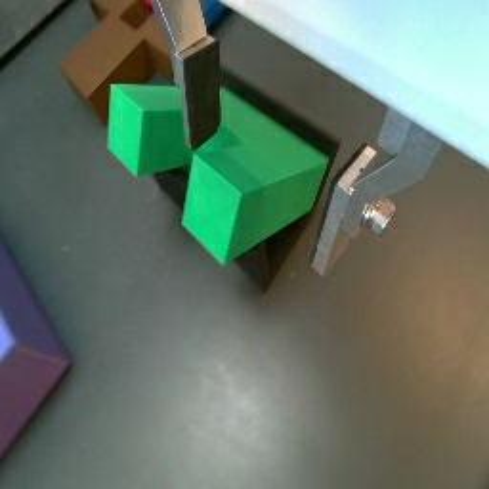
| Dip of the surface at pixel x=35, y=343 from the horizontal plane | 88 degrees |
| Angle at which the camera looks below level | 62 degrees |
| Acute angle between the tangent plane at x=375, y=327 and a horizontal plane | 0 degrees |
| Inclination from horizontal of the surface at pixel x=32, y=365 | 90 degrees |
